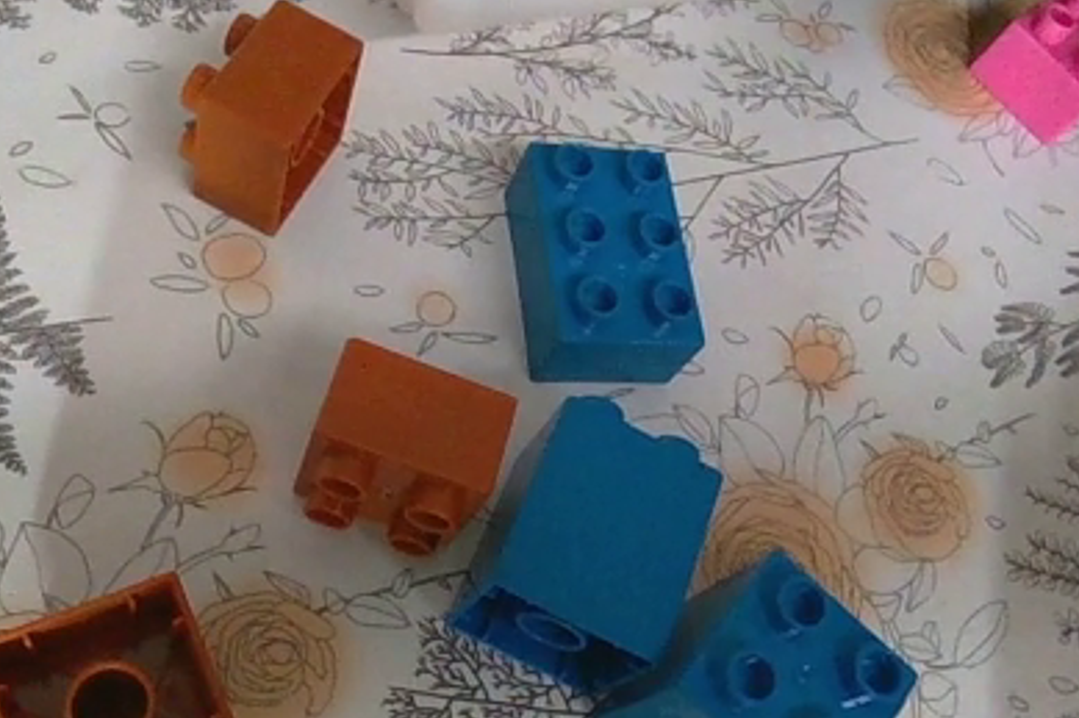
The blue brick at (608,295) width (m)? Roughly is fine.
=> 0.03 metres.
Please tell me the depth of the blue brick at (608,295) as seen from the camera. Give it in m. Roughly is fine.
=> 0.21 metres.
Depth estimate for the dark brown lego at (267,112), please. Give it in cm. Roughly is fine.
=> 20 centimetres.
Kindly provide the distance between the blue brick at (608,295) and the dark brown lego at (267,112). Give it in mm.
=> 74 millimetres.
